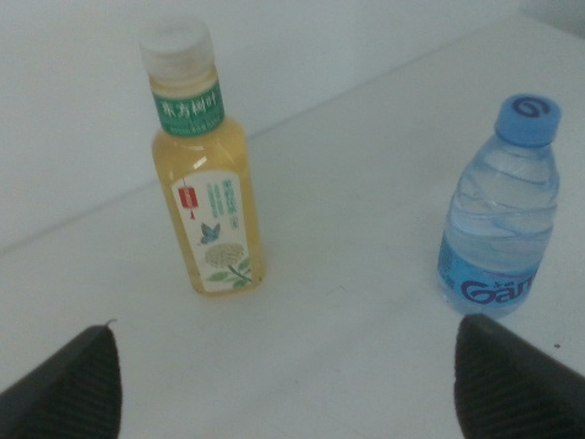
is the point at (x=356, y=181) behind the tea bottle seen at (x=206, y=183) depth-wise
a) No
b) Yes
b) Yes
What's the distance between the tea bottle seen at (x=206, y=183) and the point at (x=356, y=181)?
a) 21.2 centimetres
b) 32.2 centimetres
a) 21.2 centimetres
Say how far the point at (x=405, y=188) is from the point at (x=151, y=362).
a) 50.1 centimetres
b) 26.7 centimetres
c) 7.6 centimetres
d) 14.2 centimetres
b) 26.7 centimetres
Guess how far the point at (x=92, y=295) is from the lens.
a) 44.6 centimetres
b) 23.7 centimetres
a) 44.6 centimetres
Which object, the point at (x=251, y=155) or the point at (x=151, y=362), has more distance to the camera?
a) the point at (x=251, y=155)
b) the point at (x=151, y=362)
a) the point at (x=251, y=155)
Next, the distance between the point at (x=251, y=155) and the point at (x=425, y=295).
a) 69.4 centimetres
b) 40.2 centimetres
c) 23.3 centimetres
c) 23.3 centimetres
